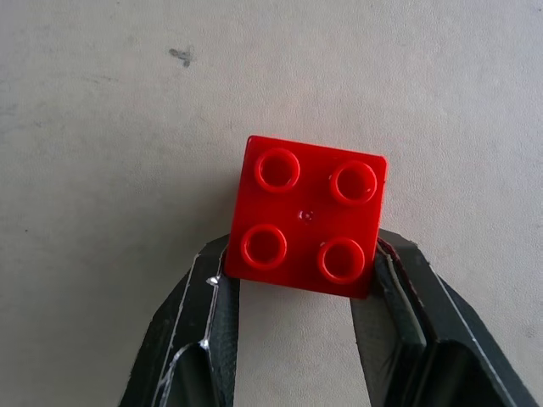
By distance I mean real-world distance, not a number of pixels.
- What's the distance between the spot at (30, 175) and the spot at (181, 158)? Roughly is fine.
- About 5 centimetres.
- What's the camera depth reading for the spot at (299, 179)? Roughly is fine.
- About 7 centimetres.
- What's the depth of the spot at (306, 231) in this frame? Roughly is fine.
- About 7 centimetres.
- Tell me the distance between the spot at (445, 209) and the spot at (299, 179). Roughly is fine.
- About 6 centimetres.
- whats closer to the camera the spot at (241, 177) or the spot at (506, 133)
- The spot at (241, 177).
